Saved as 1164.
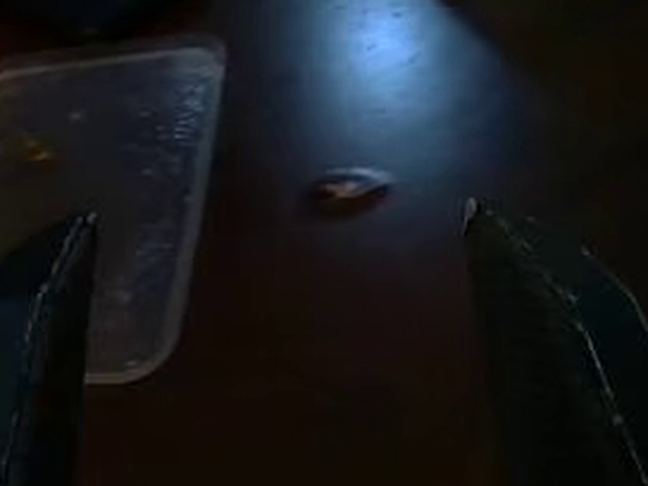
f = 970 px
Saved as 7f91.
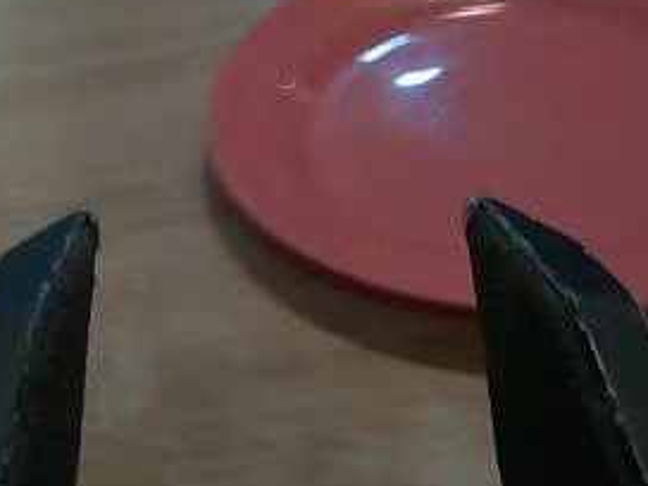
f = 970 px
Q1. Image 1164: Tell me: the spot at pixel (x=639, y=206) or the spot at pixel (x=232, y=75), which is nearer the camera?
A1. The spot at pixel (x=639, y=206)

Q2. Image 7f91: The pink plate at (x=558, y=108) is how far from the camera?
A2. About 32.5 cm

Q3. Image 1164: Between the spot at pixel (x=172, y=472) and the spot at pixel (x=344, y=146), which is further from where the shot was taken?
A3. The spot at pixel (x=344, y=146)

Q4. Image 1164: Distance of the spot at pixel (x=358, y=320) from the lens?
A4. About 28.8 cm

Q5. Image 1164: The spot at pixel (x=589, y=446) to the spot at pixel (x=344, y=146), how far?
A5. About 26.5 cm

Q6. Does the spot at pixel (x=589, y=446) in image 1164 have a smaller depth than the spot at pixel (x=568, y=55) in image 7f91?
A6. Yes

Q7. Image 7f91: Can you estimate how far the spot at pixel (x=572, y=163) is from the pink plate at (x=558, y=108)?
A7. About 2.9 cm

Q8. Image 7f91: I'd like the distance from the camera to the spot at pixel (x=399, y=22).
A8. About 36.9 cm

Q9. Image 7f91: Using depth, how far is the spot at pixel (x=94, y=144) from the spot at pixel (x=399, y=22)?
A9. About 12.4 cm

